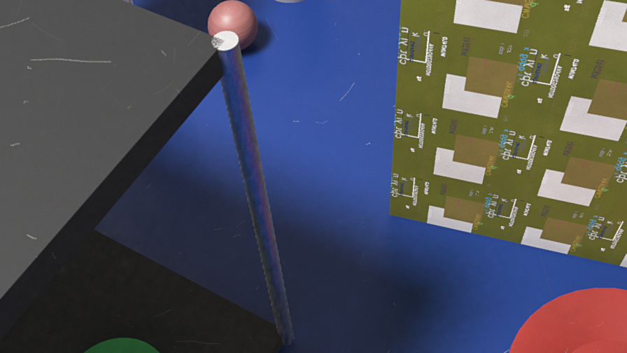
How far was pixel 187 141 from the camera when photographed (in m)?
0.622

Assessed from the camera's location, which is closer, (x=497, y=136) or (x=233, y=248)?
(x=497, y=136)

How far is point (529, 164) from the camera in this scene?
18.67 inches

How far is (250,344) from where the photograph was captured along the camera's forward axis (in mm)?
501

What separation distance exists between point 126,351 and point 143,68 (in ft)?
0.854

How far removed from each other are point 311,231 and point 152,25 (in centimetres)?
29.8

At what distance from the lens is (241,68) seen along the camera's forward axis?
29.5 cm

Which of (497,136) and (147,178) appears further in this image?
(147,178)

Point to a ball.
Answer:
(234, 21)

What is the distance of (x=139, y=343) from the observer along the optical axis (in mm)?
486

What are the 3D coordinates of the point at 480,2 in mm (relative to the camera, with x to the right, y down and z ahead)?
(85, -88, 383)

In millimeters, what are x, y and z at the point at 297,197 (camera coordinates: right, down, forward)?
(-12, 16, 585)

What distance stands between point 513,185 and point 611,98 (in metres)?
0.104

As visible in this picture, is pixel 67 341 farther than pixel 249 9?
No

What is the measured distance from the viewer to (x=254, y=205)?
14.61 inches

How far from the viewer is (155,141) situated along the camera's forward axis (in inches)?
10.64

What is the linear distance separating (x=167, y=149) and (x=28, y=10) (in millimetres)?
320

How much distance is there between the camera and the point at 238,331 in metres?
0.507
